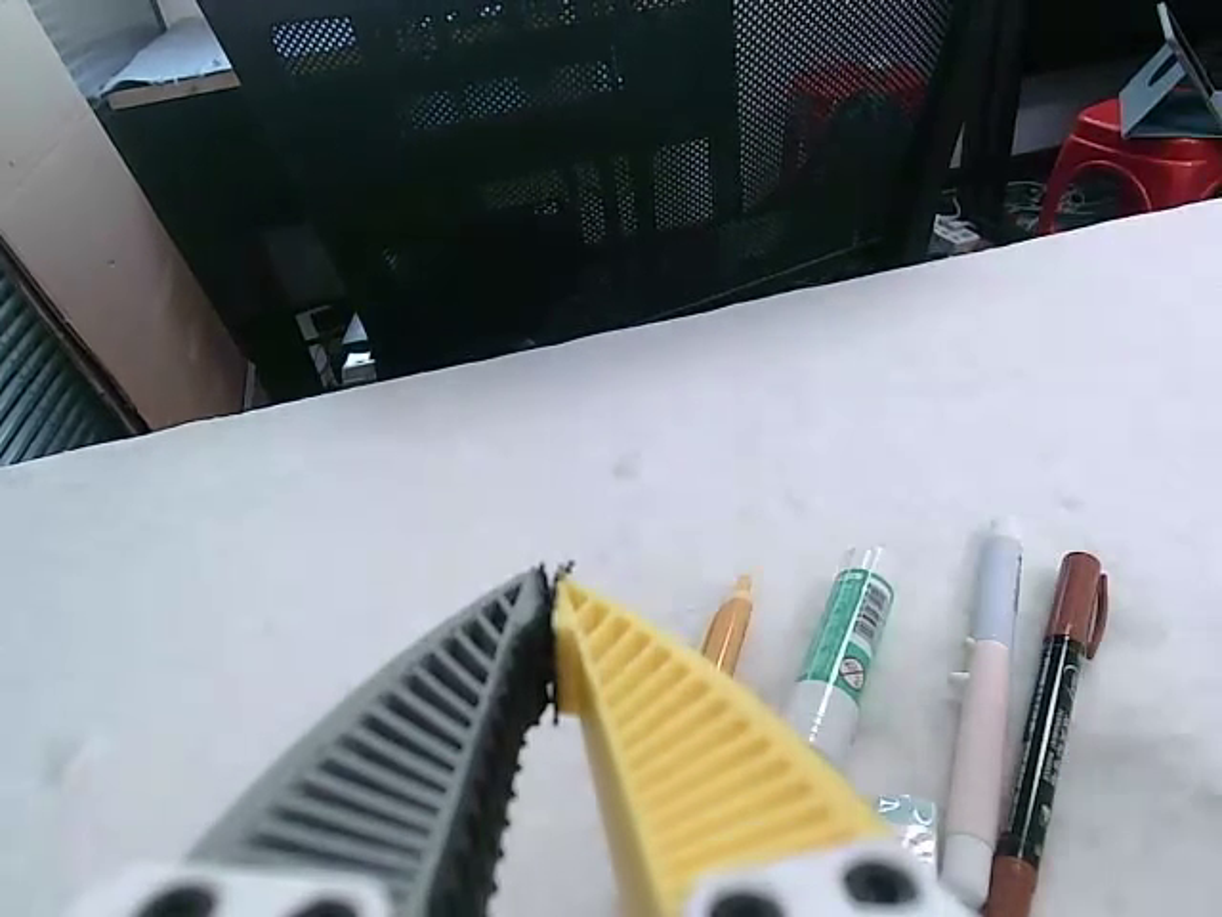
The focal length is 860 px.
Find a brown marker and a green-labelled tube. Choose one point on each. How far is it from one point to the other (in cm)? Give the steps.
Brown marker: pixel (1053, 696), depth ≈ 24.0 cm
Green-labelled tube: pixel (842, 642), depth ≈ 25.6 cm
Difference in the image plane ≈ 5.5 cm
Depth difference = 25.6 − 24.0 = 1.6 cm
Distance = √(difference in the image plane² + depth difference²) = √(5.5² + 1.6²) = 5.7 cm
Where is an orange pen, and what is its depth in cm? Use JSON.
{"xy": [726, 623], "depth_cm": 27.9}
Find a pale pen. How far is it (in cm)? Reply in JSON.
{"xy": [984, 650], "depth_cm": 25.8}
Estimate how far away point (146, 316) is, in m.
1.017
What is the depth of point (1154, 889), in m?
0.202
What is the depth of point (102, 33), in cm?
122.3
